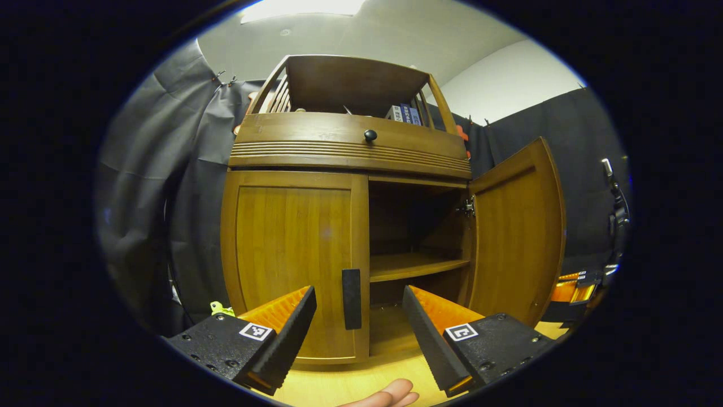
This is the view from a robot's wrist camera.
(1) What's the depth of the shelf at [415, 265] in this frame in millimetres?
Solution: 375 mm.
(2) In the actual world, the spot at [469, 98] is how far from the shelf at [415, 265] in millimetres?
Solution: 1579 mm.
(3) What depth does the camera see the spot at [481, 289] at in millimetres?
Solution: 293 mm.
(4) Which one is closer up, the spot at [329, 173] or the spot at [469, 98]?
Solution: The spot at [329, 173].
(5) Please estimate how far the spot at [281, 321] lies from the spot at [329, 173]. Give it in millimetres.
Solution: 258 mm.
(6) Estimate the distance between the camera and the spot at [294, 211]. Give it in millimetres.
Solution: 272 mm.
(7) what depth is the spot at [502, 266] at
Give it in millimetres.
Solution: 256 mm.
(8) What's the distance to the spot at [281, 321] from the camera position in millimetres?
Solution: 79 mm.
